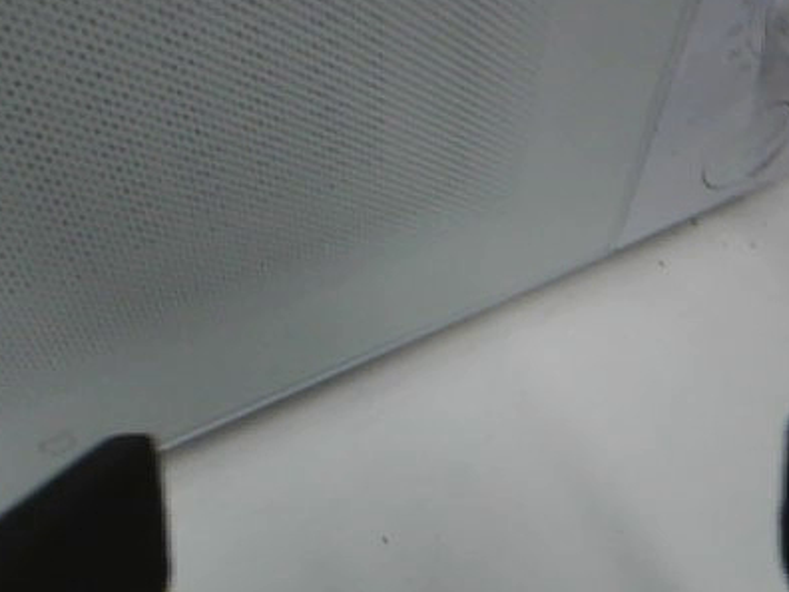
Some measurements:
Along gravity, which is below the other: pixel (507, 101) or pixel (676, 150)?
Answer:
Pixel (676, 150)
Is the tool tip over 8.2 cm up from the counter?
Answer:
Yes
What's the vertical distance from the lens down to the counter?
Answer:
Approximately 27.4 cm
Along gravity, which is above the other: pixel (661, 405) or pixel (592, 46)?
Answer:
Pixel (592, 46)
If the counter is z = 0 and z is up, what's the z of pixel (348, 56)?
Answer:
Approximately 14.4 cm
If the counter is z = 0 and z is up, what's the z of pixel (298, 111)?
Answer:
Approximately 13.2 cm
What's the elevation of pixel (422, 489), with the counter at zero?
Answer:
Approximately 0.0 cm
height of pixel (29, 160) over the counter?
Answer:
Approximately 14.1 cm
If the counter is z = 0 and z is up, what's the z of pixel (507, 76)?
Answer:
Approximately 12.3 cm
